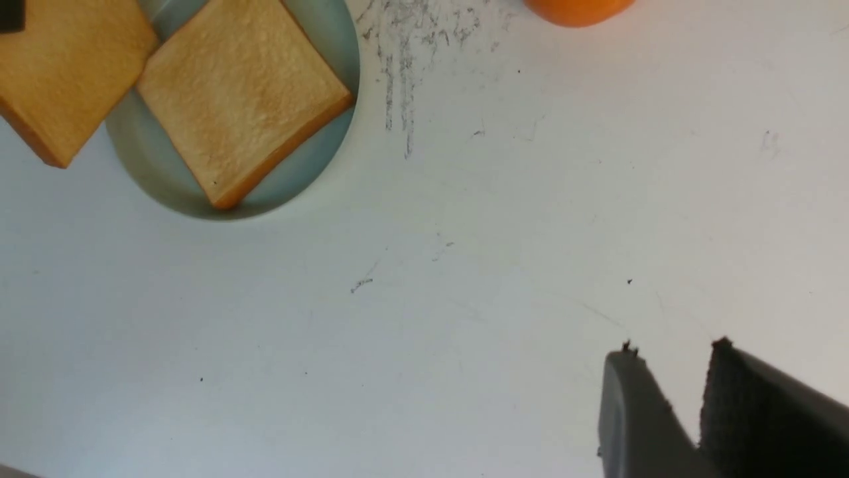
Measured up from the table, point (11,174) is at 0cm.
